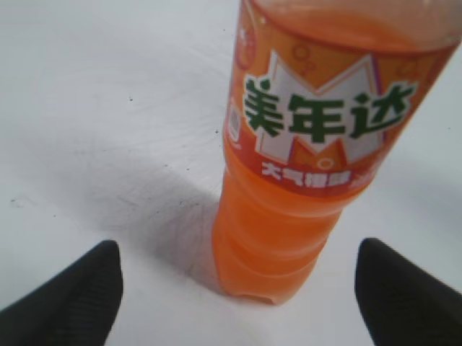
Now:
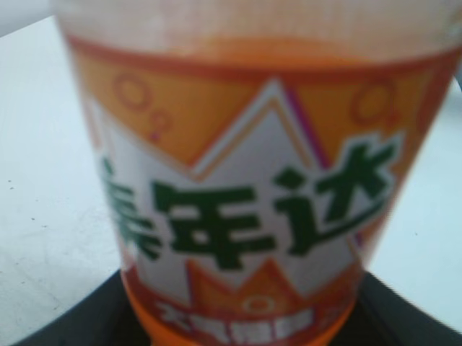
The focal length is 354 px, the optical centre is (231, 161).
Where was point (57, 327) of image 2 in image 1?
on the gripper
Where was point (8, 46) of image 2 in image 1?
out of view
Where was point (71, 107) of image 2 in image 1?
out of view
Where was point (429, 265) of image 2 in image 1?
[458, 96]
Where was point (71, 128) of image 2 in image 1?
out of view
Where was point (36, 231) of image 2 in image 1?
[224, 32]
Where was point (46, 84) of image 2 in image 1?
out of view
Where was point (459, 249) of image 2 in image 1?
out of view
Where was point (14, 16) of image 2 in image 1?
out of view
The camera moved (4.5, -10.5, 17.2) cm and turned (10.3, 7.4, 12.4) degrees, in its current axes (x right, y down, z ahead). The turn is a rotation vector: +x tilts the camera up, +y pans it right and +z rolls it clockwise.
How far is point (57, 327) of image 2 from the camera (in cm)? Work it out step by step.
Match in image 1: it moves with the camera, so can't triangulate
Depth by eye ≈ 7.2 cm
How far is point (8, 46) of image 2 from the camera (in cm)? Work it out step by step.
Match in image 1: out of view, so can't triangulate
Depth by eye ≈ 45.5 cm
